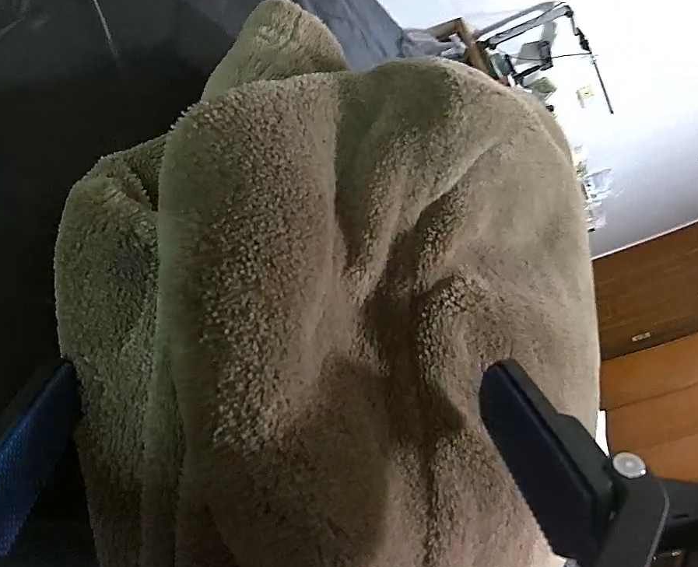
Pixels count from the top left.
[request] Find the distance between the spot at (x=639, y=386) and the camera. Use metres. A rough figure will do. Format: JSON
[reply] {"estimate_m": 3.26}
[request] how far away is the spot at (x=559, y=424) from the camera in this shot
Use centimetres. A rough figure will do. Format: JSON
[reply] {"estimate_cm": 9}
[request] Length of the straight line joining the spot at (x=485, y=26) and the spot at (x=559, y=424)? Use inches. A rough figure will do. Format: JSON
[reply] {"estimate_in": 79}
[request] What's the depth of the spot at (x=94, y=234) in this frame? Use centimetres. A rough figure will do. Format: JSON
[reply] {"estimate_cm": 9}
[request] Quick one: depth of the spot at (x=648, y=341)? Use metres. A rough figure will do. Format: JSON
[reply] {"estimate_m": 3.64}
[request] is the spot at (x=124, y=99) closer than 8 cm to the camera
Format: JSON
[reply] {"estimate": false}
